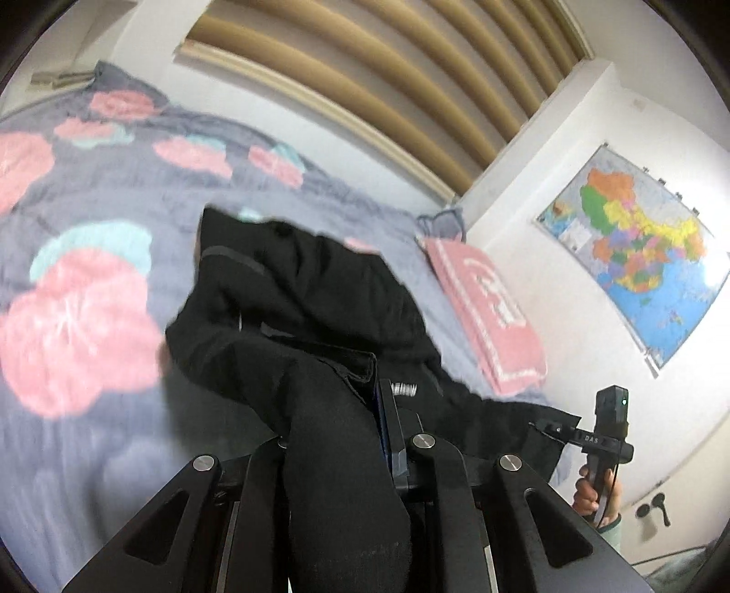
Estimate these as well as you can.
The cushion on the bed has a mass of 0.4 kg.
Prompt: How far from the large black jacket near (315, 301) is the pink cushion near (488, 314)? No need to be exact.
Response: 67 cm

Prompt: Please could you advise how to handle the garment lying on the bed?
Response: Grip the fabric securely and lift gently.

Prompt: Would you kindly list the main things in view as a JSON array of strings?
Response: ["garment", "bed", "floral bedding", "cushion", "wall map", "hand-held gripper", "hand", "slatted panel"]

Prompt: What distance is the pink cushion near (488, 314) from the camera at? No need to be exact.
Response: 84 cm

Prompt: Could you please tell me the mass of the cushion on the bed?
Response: The cushion has a mass of 0.4 kg.

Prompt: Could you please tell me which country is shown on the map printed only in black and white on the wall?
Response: The map is actually multicoloured.

